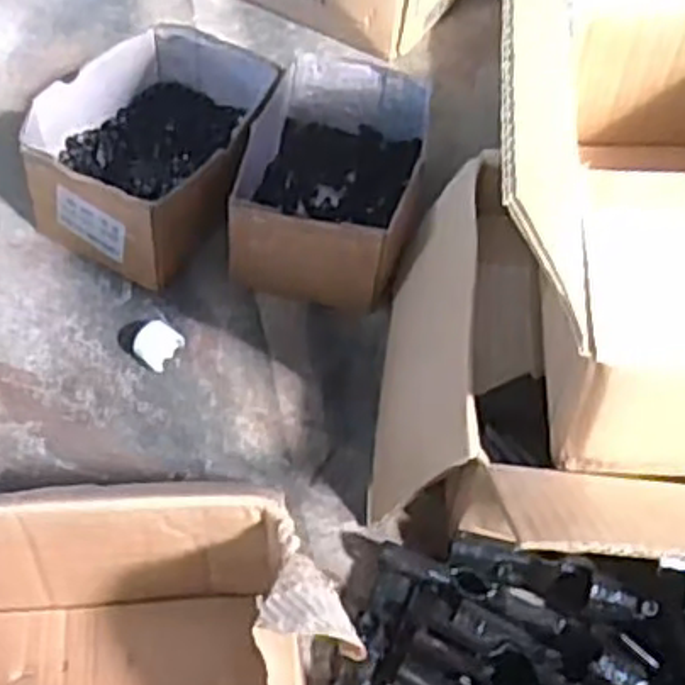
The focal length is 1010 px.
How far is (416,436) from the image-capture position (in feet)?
2.377

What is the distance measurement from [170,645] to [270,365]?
0.250 meters

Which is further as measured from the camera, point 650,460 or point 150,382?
point 150,382

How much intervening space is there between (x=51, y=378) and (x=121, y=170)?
22.7 cm

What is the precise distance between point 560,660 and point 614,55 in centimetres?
41.1

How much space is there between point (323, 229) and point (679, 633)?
15.39 inches

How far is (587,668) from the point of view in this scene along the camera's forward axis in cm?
65.2

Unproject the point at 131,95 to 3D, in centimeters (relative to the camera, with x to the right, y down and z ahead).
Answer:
(-19.7, -22.9, 94.0)

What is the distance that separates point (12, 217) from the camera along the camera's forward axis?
0.899 meters

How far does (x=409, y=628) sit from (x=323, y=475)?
0.141 metres

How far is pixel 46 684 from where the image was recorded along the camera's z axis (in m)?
0.651

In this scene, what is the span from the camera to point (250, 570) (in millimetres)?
668

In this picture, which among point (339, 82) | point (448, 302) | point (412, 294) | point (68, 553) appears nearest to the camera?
point (68, 553)

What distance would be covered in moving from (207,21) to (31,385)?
47.7cm

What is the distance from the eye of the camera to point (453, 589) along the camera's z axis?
691 mm

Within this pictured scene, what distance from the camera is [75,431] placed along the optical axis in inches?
30.65

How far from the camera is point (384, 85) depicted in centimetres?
91.1

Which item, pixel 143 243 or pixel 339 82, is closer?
pixel 143 243

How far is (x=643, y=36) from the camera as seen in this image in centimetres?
70.2

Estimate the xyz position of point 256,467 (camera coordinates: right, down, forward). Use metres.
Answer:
(-0.066, 0.096, 0.772)

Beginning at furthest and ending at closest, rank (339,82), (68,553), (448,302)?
(339,82) → (448,302) → (68,553)

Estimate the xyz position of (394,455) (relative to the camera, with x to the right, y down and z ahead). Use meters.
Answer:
(0.038, 0.084, 0.751)
